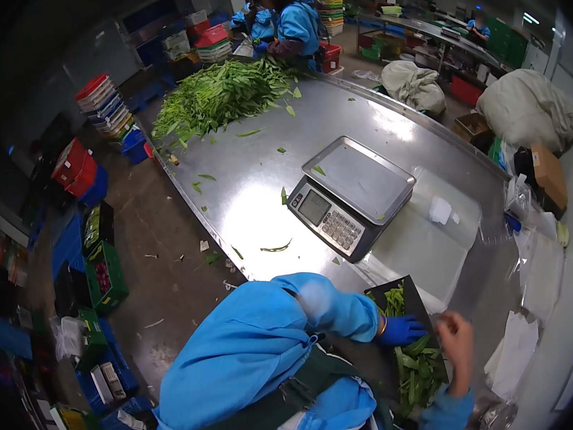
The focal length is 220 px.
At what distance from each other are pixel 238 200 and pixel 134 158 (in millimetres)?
2265

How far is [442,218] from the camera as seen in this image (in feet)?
2.04

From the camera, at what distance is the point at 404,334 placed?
416 mm

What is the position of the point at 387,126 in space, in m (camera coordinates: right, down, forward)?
(0.478, -0.419, 0.899)

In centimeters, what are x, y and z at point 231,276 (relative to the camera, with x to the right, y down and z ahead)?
(-36.5, 40.9, 139.2)

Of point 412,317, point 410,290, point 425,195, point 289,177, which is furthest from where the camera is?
point 289,177

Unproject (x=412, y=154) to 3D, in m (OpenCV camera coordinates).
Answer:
(0.536, -0.255, 0.800)

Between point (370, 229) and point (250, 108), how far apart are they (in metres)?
0.90

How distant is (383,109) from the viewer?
96.2 centimetres

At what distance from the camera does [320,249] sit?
0.69 m

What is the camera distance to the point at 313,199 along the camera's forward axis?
71.0 centimetres

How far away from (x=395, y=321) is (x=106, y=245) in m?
2.27

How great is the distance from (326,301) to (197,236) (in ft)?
4.96

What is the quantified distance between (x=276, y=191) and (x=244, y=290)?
1.910ft

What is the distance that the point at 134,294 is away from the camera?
141.6 centimetres

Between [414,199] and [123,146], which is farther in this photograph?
[123,146]

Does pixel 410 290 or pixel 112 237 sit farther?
pixel 112 237

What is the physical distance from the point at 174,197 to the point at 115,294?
1079mm

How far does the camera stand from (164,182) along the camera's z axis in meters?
2.04

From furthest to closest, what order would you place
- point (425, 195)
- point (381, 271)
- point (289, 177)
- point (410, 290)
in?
point (289, 177) → point (425, 195) → point (381, 271) → point (410, 290)

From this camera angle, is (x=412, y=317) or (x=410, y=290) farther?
(x=410, y=290)

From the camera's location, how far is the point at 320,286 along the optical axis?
1.178ft

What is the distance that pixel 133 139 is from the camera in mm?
2145
